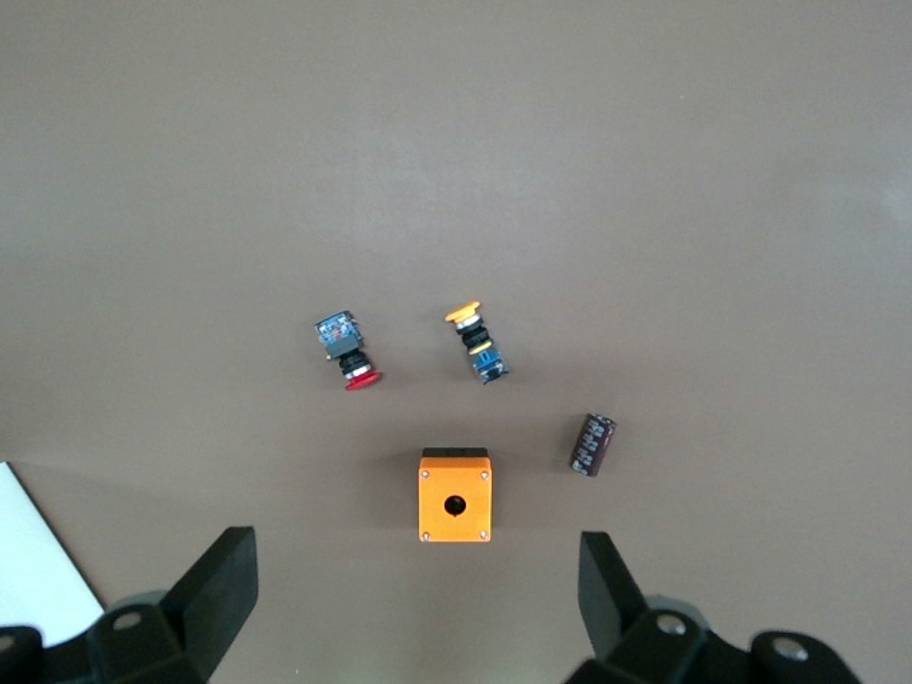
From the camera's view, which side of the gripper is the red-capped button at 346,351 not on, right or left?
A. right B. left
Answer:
A. right
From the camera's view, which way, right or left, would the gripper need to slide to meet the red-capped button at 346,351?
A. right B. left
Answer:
B. left
